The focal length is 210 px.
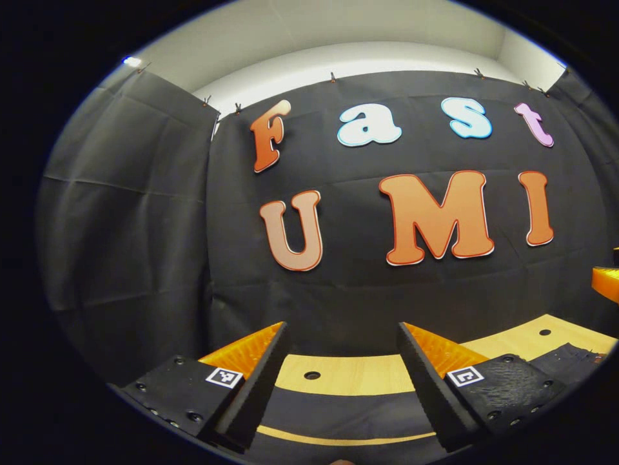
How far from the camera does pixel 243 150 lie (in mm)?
846

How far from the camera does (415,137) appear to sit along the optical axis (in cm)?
62.4

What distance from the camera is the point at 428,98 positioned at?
57.4 cm

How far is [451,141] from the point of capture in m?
0.54

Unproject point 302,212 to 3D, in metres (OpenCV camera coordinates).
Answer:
(-0.026, -0.084, 0.750)

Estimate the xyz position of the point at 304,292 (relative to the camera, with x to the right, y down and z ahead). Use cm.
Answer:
(-2.3, 25.8, 75.1)

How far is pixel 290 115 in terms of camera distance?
2.551 feet

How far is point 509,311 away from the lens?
0.39m

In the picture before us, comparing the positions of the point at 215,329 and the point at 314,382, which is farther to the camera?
the point at 215,329

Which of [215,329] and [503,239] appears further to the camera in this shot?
[215,329]

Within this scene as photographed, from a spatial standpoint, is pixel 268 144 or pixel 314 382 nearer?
pixel 314 382

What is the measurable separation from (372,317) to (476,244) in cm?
48.0

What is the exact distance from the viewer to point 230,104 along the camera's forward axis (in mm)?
948

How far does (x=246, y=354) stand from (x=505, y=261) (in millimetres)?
731

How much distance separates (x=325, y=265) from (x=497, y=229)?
618mm

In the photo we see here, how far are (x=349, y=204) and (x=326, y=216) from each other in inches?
3.71

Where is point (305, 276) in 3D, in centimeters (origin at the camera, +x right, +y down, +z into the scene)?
(-1.8, 18.5, 74.8)

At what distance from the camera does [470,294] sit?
0.50 meters

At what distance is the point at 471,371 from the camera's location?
0.166 ft

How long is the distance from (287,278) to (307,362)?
40.4 centimetres

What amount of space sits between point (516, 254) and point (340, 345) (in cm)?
76.5
